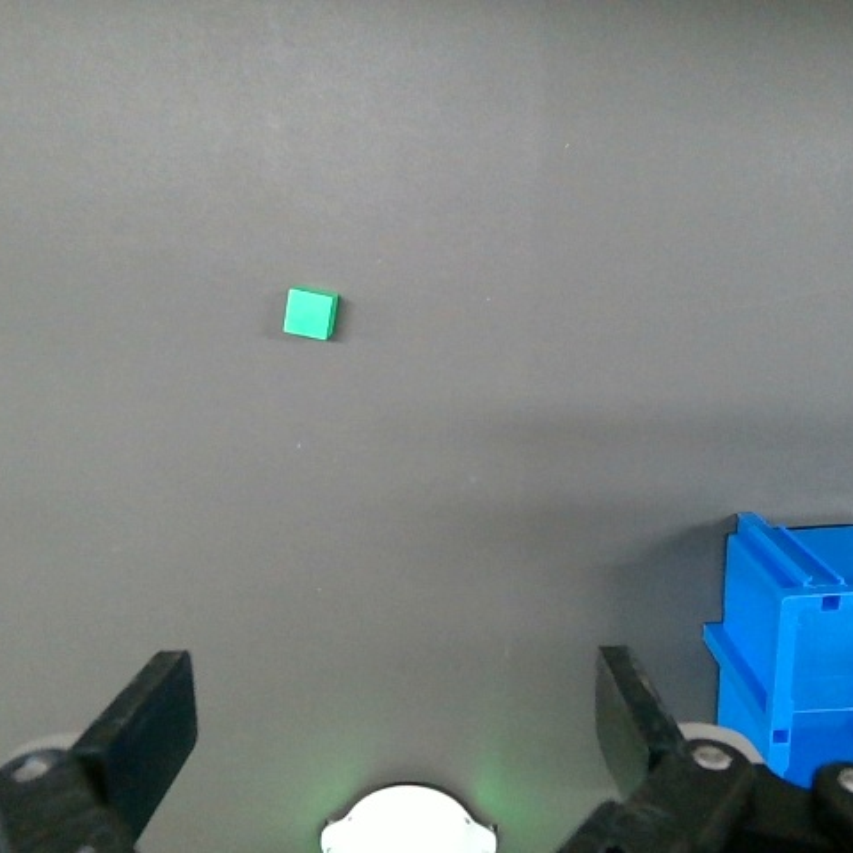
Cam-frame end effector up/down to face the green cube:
up
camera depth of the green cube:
564 mm
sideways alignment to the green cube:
96 mm to the left
